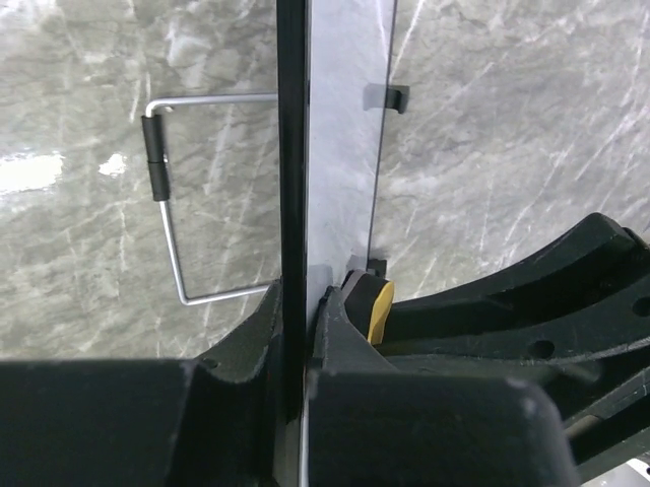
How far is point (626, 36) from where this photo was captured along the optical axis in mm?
355

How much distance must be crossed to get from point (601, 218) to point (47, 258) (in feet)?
0.99

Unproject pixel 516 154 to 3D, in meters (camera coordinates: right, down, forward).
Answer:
(0.182, -0.086, 0.372)

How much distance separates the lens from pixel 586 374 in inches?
5.67

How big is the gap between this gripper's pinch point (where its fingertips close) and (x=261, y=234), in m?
0.16

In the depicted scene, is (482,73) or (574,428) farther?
(482,73)

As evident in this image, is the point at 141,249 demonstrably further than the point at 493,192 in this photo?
No

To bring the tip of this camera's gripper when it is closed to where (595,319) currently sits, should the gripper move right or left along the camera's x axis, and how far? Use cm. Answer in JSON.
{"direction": "right", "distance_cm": 10.0}

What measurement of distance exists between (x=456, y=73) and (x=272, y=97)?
147 mm

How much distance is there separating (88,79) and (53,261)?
11.7cm

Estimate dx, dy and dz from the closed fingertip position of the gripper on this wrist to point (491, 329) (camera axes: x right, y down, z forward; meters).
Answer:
(0.074, 0.016, 0.012)

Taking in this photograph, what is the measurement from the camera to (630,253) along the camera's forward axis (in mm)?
149

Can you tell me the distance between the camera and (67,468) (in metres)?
0.03

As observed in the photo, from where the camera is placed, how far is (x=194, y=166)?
0.849ft

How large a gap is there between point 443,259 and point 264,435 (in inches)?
14.49

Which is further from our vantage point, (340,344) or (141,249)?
(141,249)

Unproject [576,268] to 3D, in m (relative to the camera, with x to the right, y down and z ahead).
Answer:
(0.098, 0.009, 0.153)

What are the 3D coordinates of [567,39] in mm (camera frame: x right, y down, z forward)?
(204, -174, 330)

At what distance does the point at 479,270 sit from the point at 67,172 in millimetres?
390

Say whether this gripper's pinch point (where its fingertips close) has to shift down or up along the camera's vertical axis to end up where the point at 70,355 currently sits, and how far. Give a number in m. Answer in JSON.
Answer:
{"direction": "down", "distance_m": 0.063}

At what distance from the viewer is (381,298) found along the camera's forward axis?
172mm

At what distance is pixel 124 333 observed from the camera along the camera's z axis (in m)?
0.30

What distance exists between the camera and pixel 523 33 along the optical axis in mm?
310

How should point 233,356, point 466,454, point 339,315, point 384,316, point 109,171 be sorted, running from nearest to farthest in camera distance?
point 466,454, point 233,356, point 339,315, point 384,316, point 109,171

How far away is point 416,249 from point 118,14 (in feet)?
0.95

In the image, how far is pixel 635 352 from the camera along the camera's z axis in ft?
0.46

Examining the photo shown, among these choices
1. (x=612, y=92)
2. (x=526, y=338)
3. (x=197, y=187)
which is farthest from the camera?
(x=612, y=92)
